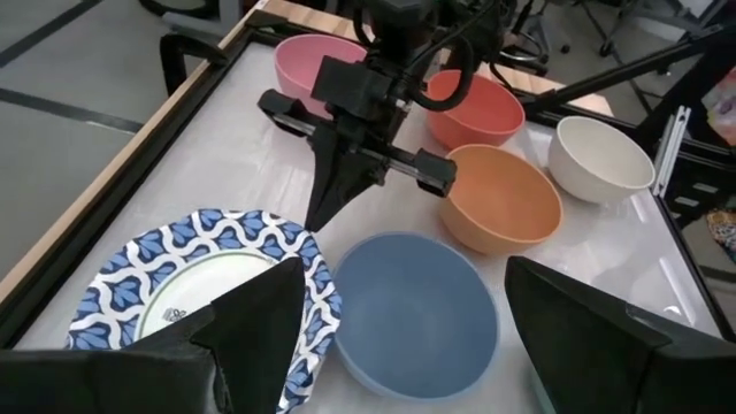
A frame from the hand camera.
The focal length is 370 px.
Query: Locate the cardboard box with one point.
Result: I can't answer that: there isn't a cardboard box in the photo.
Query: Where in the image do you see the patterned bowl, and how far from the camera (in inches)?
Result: (173, 311), 12.3 inches
